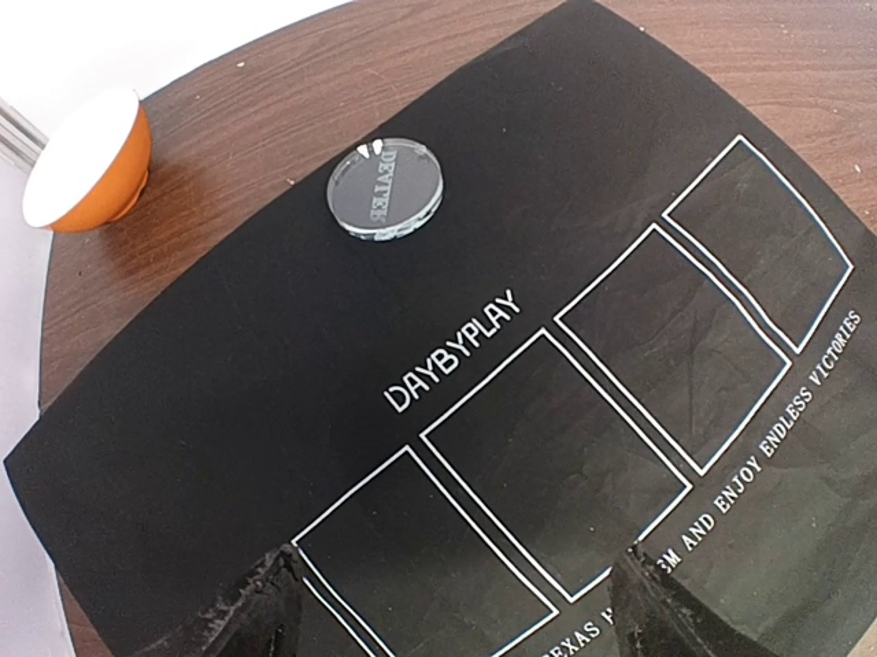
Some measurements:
**Question:** can u tell if the orange bowl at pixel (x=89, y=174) is left or right of gripper
**Answer:** Left.

**Question:** Tool tip moves 400 mm along its heading. Still short of the orange bowl afterwards?
**Answer:** No.

